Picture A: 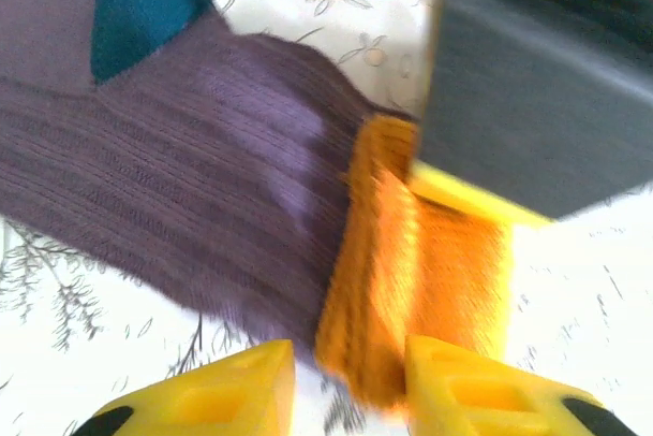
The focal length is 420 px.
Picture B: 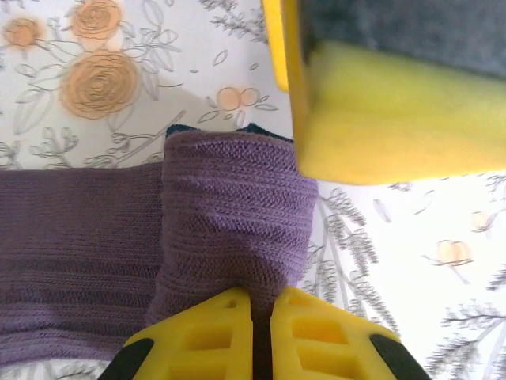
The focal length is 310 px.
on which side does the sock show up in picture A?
right

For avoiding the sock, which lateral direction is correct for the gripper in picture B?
right

